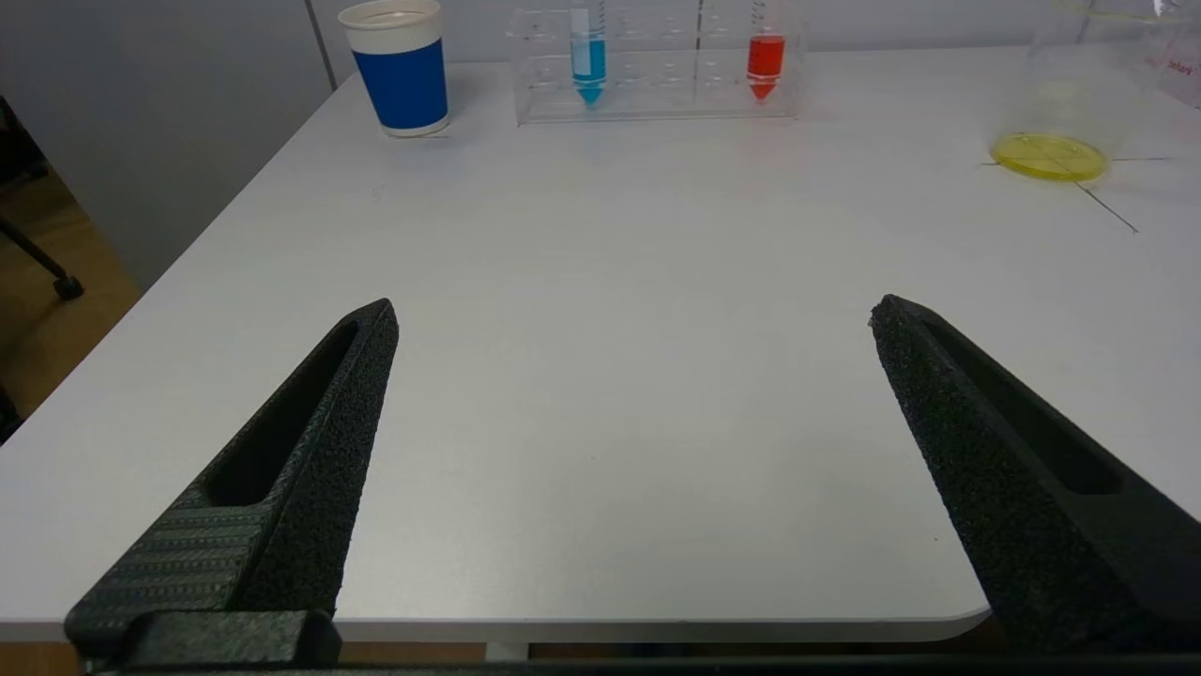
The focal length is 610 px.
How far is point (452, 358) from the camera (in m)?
0.313
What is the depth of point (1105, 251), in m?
0.356
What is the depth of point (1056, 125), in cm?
41.3
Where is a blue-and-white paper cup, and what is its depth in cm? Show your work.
Position in the image: (415, 106)
Endpoints: (361, 71), (444, 64)
Size in pixels = sqrt((444 - 361)^2 + (71 - 64)^2) = 83 px
Real size ≈ 6.5 cm
Depth = focal length * real size / size in pixels = 610 * 6.5 / 83 = 47.8 cm
